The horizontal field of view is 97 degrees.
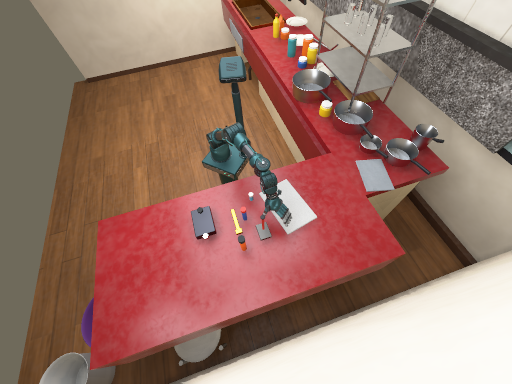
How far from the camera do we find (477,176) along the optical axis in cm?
181.3

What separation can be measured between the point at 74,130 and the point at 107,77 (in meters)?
1.302

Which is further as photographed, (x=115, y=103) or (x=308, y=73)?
(x=115, y=103)

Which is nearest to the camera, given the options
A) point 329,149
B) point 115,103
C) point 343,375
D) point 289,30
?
point 343,375

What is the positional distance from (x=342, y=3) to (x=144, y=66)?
331.9 cm

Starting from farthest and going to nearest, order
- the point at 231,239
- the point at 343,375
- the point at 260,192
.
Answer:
the point at 260,192
the point at 231,239
the point at 343,375

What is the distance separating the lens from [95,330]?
114.3cm

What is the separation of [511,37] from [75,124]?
4.718 metres

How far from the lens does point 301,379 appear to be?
24.8 cm

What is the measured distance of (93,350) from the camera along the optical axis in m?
1.098

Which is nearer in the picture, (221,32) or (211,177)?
(211,177)

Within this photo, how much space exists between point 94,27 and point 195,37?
1.489m

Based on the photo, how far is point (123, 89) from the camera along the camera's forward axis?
3.853 meters

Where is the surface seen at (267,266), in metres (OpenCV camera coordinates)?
(0.064, 0.412, 1.266)

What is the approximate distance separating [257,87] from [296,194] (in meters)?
2.792

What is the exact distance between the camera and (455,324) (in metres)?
0.228

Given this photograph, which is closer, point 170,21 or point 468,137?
point 468,137

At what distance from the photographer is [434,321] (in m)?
0.280

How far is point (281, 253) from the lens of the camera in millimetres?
1301

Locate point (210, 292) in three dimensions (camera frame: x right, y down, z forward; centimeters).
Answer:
(-24.0, 53.1, 121.0)

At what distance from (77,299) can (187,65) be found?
3.887 metres

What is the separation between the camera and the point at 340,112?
6.145 ft

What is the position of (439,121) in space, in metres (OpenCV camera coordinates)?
(1.585, -0.609, 1.978)
